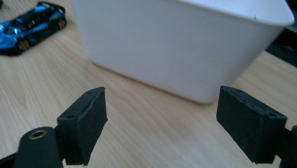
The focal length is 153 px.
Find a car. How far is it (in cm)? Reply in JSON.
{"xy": [29, 26], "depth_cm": 27.7}
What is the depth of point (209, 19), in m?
0.150
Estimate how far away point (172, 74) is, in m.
0.218
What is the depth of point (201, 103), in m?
0.247
